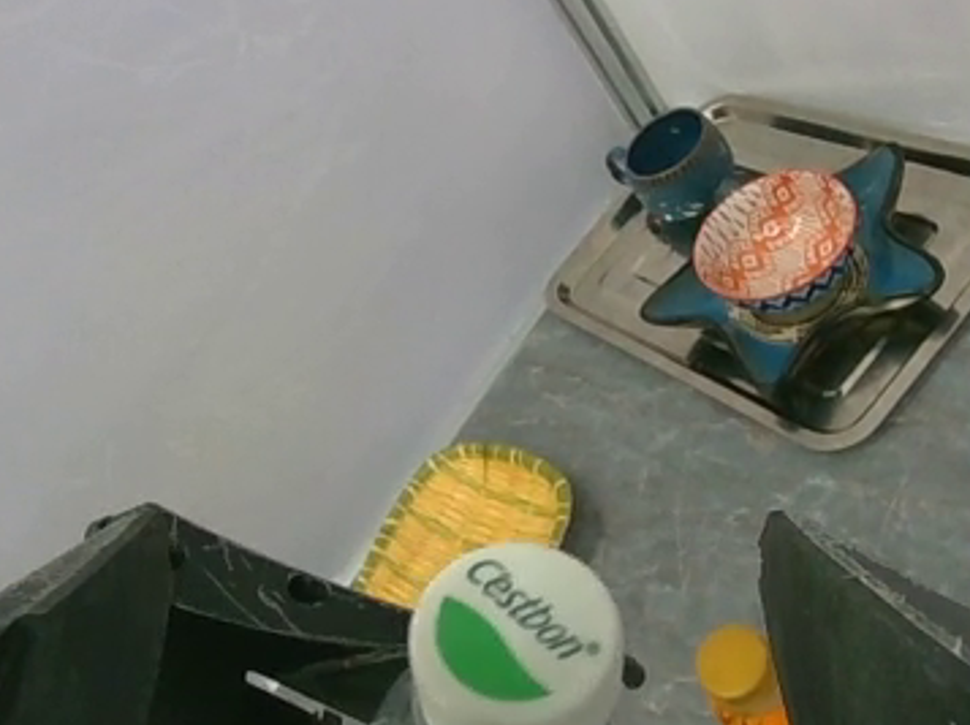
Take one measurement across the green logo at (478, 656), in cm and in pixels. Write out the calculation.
Physical size: about 1.8 cm
Endpoints: (441, 611), (517, 703)
Apparent size = sqrt((517 - 441)^2 + (703 - 611)^2) = 119 px
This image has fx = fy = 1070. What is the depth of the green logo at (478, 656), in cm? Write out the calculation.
Distance = focal length * physical size / apparent size = 1070 * 1.8 / 119 = 16.2 cm
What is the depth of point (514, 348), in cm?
93.4
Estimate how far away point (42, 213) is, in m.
0.72
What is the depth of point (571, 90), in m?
0.98
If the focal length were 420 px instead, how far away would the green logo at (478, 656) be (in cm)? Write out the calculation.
Distance = focal length * physical size / apparent size = 420 * 1.8 / 119 = 6.4 cm
